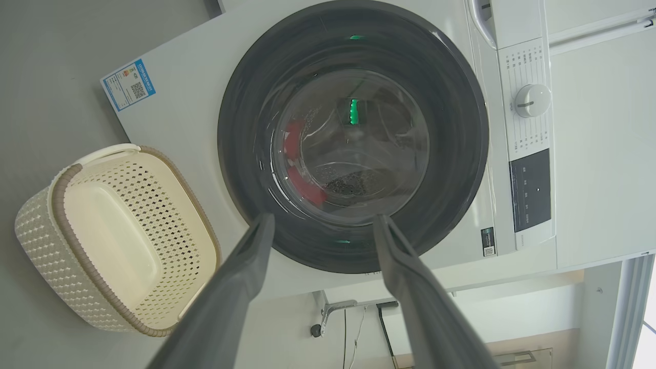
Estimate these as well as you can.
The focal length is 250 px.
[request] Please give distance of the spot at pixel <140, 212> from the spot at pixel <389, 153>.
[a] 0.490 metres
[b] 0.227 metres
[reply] a
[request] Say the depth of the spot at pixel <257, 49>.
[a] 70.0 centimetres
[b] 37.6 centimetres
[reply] b
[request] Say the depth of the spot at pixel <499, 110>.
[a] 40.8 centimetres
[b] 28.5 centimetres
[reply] a
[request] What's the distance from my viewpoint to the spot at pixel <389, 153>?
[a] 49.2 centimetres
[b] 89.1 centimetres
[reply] a
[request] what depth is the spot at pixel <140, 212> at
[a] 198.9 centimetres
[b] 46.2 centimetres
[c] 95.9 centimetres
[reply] b
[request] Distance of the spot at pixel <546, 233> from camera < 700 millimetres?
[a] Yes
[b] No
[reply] a
